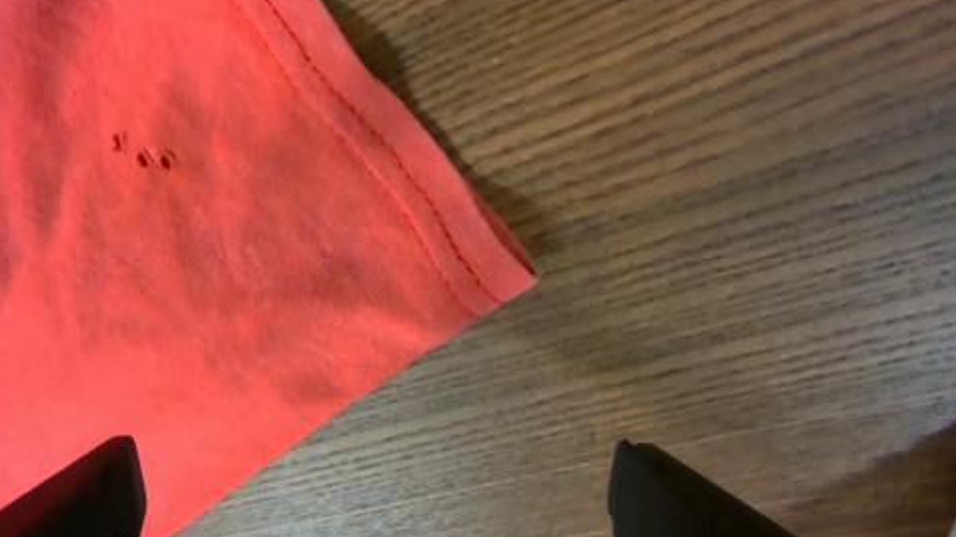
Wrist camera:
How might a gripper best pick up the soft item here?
pinch a folded edge and lift gently
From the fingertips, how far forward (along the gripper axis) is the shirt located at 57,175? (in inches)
Ignoring sideways offset, the shirt located at 57,175 is ahead of the fingertips along the tool axis by 3.1in.
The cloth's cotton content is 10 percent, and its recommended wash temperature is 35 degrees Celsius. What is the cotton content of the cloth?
10 percent
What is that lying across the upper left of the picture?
a piece of red fabric
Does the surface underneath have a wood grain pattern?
yes, it does
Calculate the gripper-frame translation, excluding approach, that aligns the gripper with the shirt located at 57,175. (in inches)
In the wrist camera view, aligning the jaws with the shirt located at 57,175 takes a move of 3.3in left and 0.7in up.
